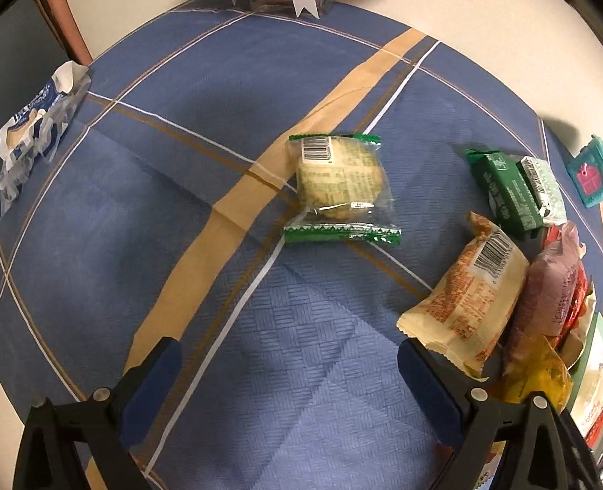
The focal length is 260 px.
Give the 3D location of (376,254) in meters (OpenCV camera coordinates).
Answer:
(0.044, 0.005, 0.146)

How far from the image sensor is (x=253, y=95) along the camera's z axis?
0.182 meters

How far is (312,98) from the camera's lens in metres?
0.183

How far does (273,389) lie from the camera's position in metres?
0.120

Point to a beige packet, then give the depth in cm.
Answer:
[471,297], 11.3 cm

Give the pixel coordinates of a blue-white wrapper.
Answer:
(34, 133)

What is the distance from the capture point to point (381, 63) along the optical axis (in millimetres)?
209

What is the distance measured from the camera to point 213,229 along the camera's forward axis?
145 millimetres

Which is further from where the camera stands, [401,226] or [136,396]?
[401,226]

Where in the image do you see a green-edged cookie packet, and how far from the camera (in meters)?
(342,184), 0.138 meters

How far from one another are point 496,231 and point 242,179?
0.165 m

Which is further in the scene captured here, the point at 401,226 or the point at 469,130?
the point at 469,130

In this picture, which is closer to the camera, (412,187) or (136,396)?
(136,396)

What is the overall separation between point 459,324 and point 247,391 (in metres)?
0.117

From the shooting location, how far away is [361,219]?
0.138m

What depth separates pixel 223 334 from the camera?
127 mm

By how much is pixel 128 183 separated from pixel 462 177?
25.2cm

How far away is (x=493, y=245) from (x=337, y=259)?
9.8 centimetres

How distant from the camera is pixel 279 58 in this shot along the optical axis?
0.664 ft

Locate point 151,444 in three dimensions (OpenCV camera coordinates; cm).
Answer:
(-9.1, 12.0, 10.2)
